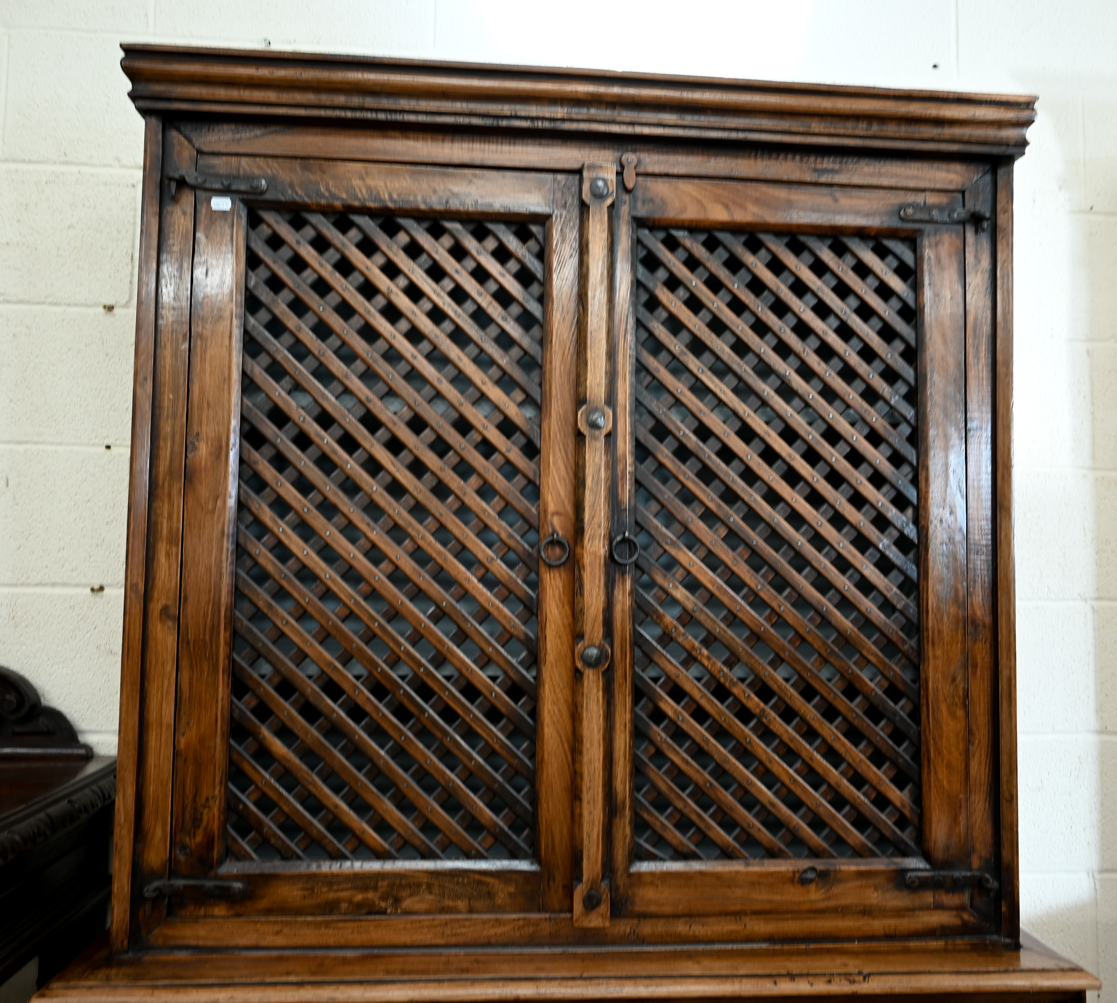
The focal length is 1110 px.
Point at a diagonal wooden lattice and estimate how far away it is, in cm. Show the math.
Position in the image: (388, 538)
Edges: (379, 856), (392, 217)
Span in pixels = √((392 − 379)² + (856 − 217)²) = 639 px
Real span ≈ 80.5 cm
Distance = focal length × real span / span in pixels = 1110 × 80.5 / 639 = 139.8 cm
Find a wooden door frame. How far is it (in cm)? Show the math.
Position in the image: (941, 631)
Edges: (834, 933), (857, 190)
Span in pixels = √((857 − 834)² + (933 − 190)²) = 743 px
Real span ≈ 94.9 cm
Distance = focal length × real span / span in pixels = 1110 × 94.9 / 743 = 141.8 cm
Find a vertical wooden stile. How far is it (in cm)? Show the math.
Position in the image: (163, 532)
Edges: (135, 939), (180, 135)
Span in pixels = √((180 − 135)² + (939 − 135)²) = 805 px
Real span ≈ 97.4 cm
Distance = focal length × real span / span in pixels = 1110 × 97.4 / 805 = 134.3 cm
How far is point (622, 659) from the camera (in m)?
1.388
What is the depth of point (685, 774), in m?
1.415
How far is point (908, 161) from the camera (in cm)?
145.3
